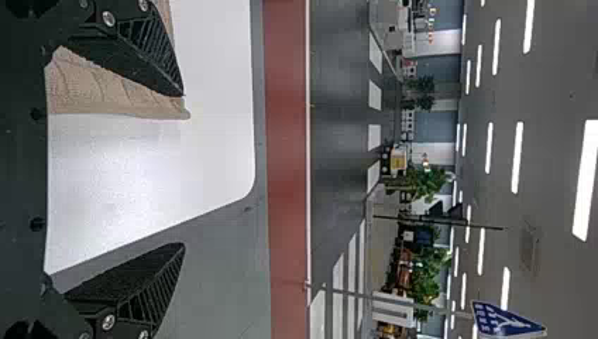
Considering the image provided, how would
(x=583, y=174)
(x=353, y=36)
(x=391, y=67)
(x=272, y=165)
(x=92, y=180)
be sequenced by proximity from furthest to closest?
(x=391, y=67) > (x=353, y=36) > (x=583, y=174) > (x=272, y=165) > (x=92, y=180)

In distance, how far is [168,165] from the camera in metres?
0.33

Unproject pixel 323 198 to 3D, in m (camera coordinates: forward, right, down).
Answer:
(3.703, 0.242, 0.364)

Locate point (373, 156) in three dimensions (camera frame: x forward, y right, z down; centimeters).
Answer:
(723.9, 164.0, -28.7)

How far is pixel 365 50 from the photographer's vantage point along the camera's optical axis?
595.8cm

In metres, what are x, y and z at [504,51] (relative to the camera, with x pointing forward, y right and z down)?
(6.772, 4.478, -2.603)

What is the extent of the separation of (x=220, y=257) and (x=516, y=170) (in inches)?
225.21

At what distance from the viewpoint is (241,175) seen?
17.96 inches

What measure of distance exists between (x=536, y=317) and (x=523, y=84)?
3.79 metres

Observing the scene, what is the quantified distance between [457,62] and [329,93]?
39.275 ft

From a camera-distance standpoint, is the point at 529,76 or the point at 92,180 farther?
the point at 529,76

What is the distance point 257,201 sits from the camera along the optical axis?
2.16 m

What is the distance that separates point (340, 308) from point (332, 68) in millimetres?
3515

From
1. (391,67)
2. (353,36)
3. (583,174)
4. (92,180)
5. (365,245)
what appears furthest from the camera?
(391,67)

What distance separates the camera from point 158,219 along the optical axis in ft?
1.04

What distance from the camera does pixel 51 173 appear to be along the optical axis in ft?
0.75

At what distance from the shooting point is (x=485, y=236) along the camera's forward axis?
300.20 inches

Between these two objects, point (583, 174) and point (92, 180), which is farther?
point (583, 174)

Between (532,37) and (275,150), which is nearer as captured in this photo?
(275,150)

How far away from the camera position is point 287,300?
9.081ft

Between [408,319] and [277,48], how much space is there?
6.27m

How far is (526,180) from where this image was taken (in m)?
5.01

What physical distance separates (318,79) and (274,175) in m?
1.43
